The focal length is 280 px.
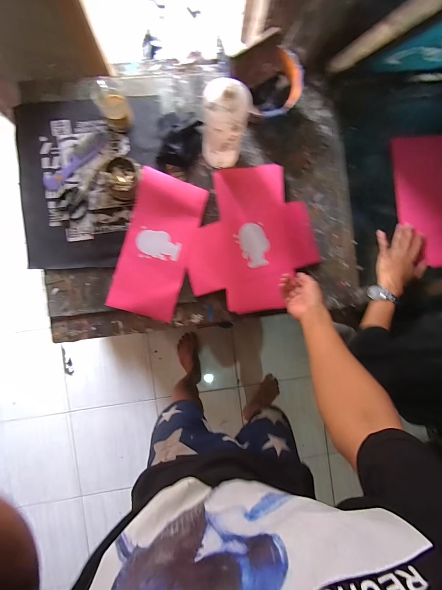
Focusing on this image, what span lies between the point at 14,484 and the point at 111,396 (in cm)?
57.6

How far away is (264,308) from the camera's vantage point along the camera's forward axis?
69.9 centimetres

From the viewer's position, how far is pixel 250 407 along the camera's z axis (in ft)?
4.422

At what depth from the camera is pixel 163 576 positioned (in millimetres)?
226

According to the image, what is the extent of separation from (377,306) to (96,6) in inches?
50.87

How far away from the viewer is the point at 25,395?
135.7 centimetres

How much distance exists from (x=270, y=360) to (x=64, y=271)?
1.006 m

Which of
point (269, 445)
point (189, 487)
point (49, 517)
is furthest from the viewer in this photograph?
point (49, 517)

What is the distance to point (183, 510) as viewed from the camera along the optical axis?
334 mm

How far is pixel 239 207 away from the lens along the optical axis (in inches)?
27.53

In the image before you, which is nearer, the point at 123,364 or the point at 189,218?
the point at 189,218

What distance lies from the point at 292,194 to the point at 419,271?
38.7 cm

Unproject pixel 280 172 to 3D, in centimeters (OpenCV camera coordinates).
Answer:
(14.8, -30.5, 69.2)

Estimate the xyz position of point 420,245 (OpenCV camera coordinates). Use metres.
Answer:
(0.528, -0.131, 0.735)

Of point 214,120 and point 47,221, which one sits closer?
point 214,120

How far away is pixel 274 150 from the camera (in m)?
0.743

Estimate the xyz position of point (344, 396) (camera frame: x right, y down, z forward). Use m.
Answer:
(0.164, 0.134, 0.367)

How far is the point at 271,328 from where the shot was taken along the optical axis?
137.0 centimetres

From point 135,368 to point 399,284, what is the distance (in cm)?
114.3

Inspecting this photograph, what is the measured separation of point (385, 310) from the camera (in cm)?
67.7

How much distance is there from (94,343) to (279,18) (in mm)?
1316

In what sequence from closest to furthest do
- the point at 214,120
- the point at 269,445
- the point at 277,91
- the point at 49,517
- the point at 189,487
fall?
the point at 189,487, the point at 214,120, the point at 269,445, the point at 277,91, the point at 49,517
